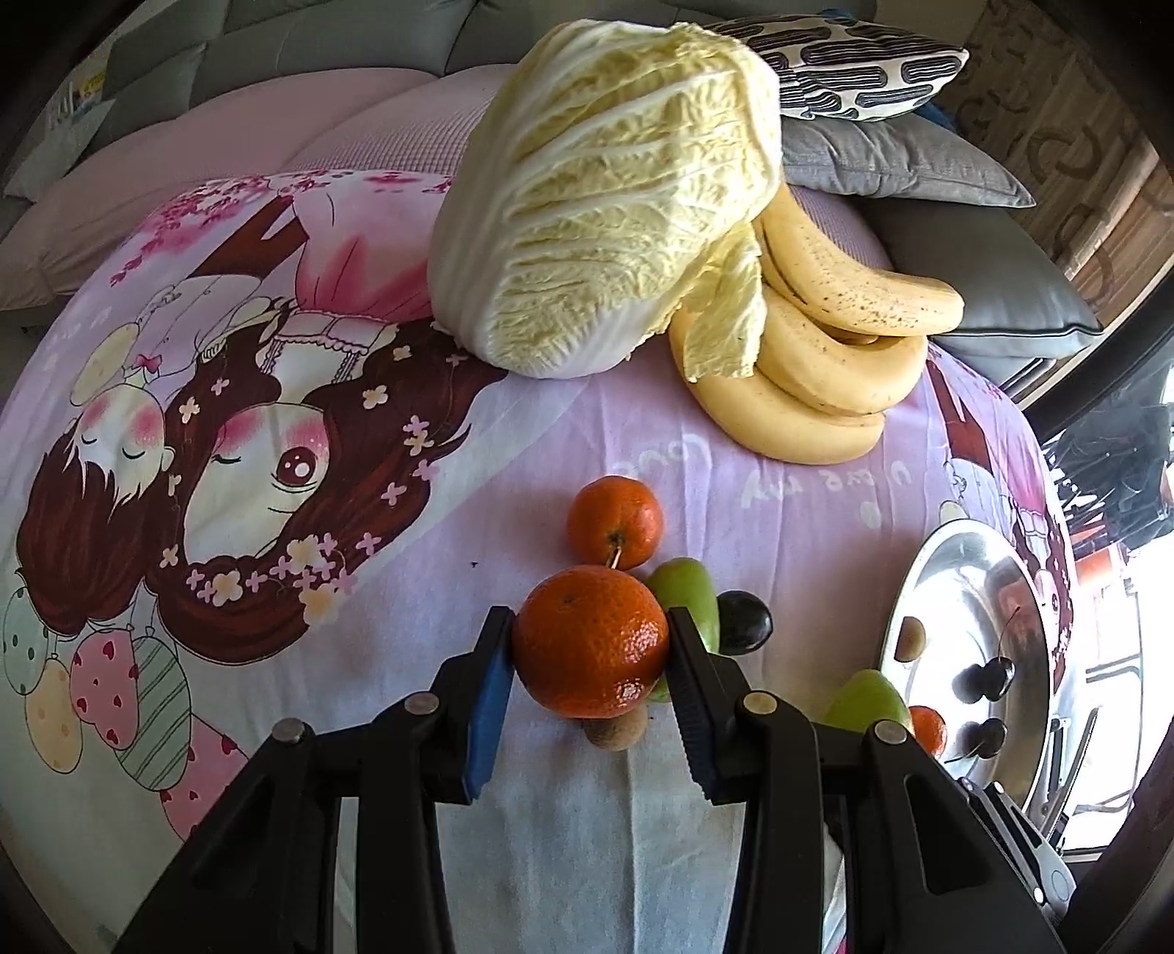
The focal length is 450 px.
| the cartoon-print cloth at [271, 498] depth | 6.5 inches. |
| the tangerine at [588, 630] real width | 1.5 inches. |
